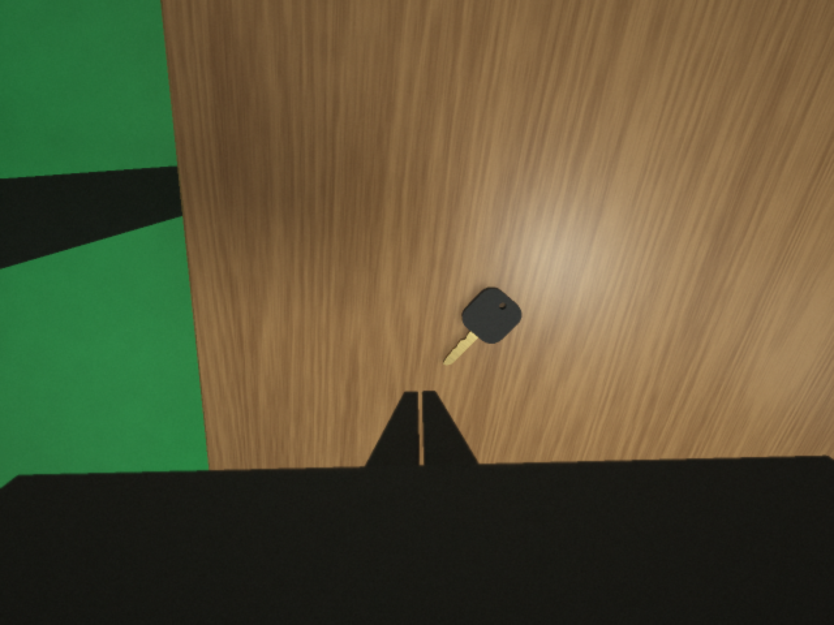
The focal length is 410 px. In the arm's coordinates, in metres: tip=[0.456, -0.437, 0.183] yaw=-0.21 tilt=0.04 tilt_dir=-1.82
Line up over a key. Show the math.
Key: pixel (486, 320)
Going straight down, the gripper lands at: (417, 294)
Error right in the image ≈ 0.037 m
Error up in the image ≈ -0.016 m
Image right, in the arm's axes = (cos(yaw), sin(yaw)) = (cos(-0.21), sin(-0.21)) = (0.978, -0.208)
Image up, in the arm's axes = (-sin(yaw), cos(yaw)) = (0.208, 0.978)
Move = error right * image right + error up * image up = 0.037 * (0.978, -0.208) + (-0.016) * (0.208, 0.978) = (0.033, -0.023) m
New position = tip + move = (0.456, -0.437) + (0.033, -0.023) = (0.489, -0.460) m
Length of the move = sqrt(0.033^2 + (-0.023)^2) = 0.040 m
Lined up to begin with (within 0.02 m)? 0.040 >= 0.02, so no
